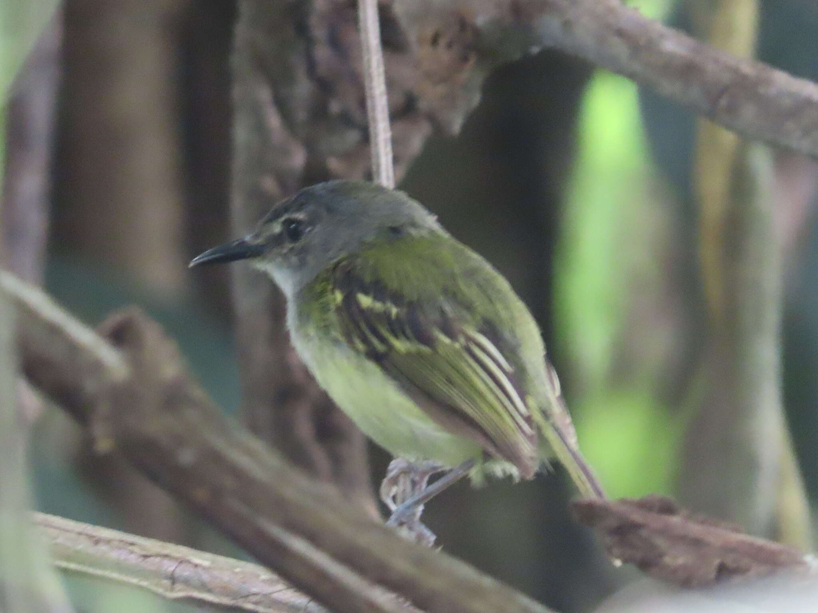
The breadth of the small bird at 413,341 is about 3.7 centimetres.
